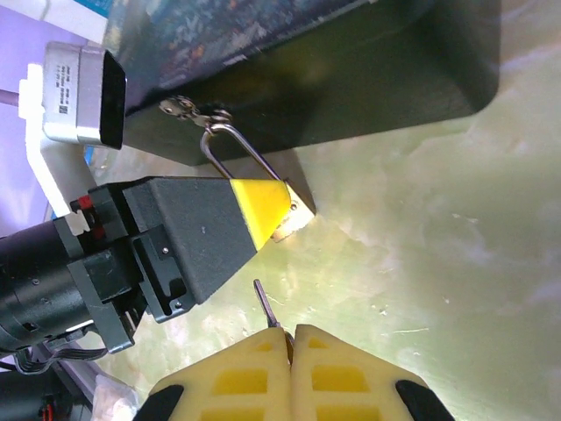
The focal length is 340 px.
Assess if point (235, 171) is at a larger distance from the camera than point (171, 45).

Yes.

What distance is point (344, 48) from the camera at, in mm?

109 mm.

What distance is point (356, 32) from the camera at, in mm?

101 mm.

